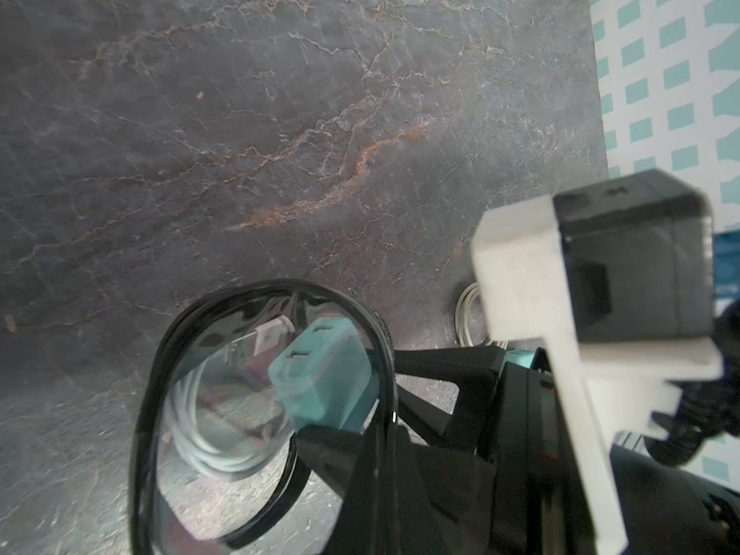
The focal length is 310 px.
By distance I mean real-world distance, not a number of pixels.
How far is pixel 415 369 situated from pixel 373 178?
0.435ft

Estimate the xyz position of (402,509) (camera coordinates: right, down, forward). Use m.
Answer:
(0.007, 0.045, 0.065)

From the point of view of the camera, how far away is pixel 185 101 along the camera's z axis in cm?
15.8

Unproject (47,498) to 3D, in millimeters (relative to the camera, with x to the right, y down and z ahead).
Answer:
(-126, 81, 129)

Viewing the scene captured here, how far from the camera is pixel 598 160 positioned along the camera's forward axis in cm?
48.6

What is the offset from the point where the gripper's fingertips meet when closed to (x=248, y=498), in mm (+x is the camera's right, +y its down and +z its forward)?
(-68, 62, 74)

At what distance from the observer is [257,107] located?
0.179 meters

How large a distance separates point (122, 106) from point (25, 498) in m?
0.154

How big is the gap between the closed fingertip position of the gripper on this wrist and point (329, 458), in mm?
37

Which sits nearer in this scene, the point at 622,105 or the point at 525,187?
the point at 525,187

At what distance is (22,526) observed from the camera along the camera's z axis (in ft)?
0.410

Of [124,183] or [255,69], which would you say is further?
[255,69]

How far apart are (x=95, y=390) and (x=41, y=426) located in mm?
18

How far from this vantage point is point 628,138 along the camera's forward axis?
1.701 feet

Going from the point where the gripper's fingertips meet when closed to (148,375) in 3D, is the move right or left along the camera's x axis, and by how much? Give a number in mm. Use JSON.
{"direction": "left", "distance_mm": 105}

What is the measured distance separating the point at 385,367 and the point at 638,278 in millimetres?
70

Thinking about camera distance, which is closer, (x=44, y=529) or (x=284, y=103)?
(x=44, y=529)

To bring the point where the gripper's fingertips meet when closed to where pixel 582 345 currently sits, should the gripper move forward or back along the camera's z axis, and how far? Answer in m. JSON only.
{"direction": "back", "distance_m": 0.027}

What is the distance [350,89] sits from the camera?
8.46 inches

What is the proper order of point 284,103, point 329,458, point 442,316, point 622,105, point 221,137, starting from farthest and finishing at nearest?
point 622,105 > point 442,316 > point 284,103 > point 221,137 > point 329,458

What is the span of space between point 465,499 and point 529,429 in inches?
1.47

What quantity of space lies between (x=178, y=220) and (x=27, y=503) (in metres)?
0.117

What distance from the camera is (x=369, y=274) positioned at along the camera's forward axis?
220mm

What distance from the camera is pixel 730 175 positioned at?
0.431 m

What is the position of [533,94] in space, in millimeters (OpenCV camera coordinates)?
(202, -211, 368)

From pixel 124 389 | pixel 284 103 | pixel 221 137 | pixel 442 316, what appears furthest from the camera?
pixel 442 316

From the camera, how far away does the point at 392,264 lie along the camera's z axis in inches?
9.11
